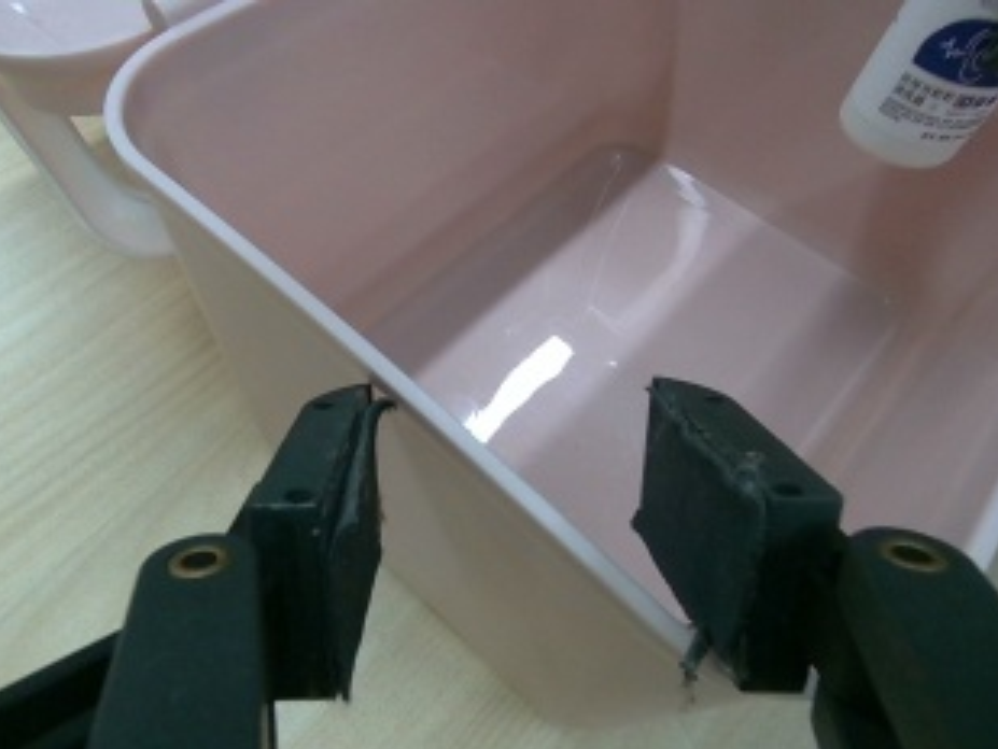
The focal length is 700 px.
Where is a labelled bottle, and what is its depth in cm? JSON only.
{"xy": [922, 79], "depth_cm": 16.5}
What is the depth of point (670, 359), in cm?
25.5
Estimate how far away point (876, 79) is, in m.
0.174
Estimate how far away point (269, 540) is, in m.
0.070
